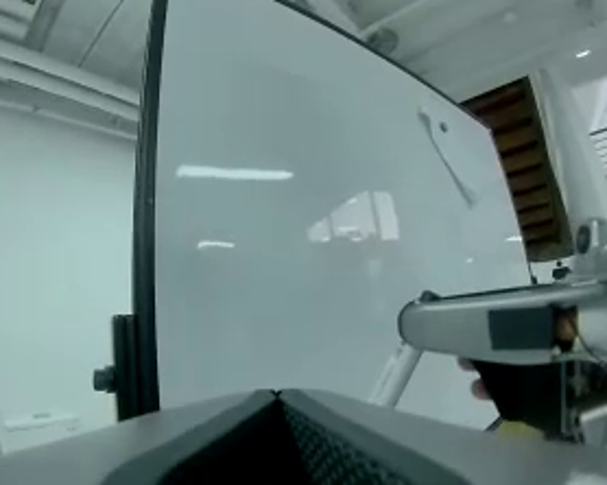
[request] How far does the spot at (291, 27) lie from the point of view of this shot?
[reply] Estimated at 54.7cm.
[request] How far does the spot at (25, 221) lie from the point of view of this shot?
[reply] Estimated at 160.4cm.
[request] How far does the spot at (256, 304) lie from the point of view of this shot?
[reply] Estimated at 36.6cm.
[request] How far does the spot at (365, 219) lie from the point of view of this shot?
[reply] Estimated at 52.8cm.
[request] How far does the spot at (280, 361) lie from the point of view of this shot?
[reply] Estimated at 36.9cm.
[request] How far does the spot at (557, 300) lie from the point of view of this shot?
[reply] Estimated at 13.2cm.
